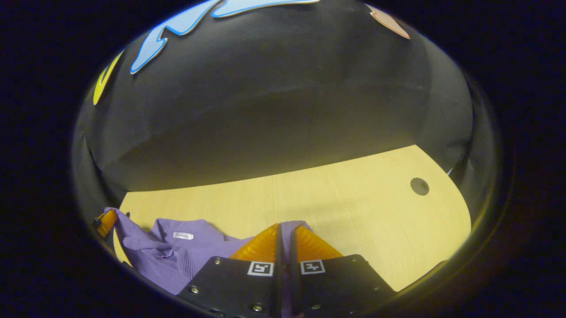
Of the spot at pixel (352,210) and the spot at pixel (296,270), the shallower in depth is the spot at pixel (296,270).
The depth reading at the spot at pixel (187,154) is 230 millimeters.
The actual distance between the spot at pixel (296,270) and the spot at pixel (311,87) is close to 221 millimeters.
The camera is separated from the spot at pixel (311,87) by 169 millimeters.
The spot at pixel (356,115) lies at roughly 208 millimeters from the camera.
